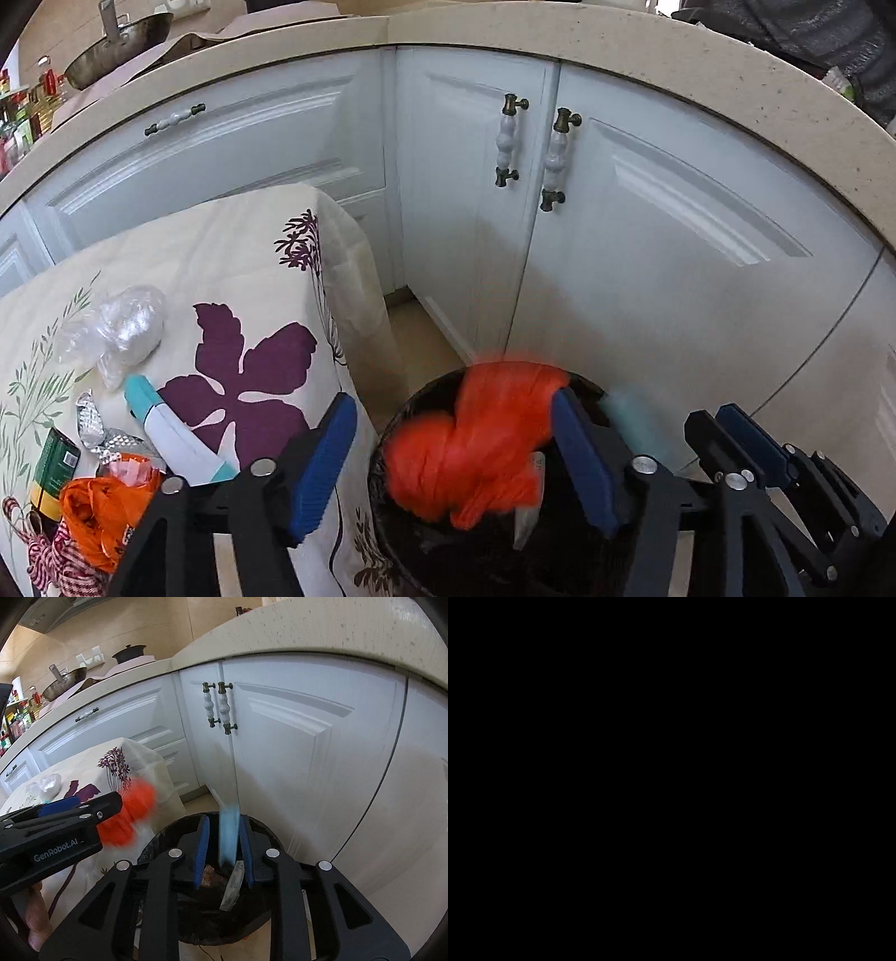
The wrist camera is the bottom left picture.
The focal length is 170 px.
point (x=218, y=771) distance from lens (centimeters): 64
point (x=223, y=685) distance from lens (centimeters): 31
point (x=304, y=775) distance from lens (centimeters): 24
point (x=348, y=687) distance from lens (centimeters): 12
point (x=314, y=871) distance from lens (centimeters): 7
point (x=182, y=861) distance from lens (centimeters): 7
